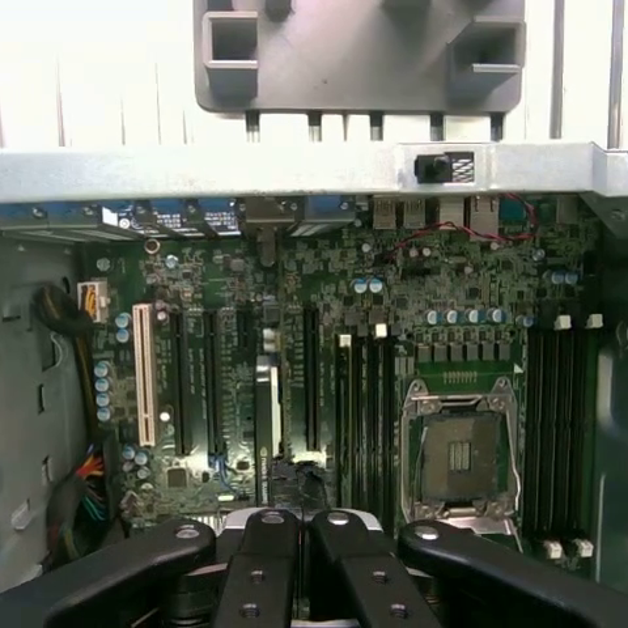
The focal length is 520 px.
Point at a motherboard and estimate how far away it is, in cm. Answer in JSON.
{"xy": [386, 363], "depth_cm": 32.4}
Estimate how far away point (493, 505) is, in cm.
33.6
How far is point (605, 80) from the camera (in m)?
0.338
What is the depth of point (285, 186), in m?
0.168
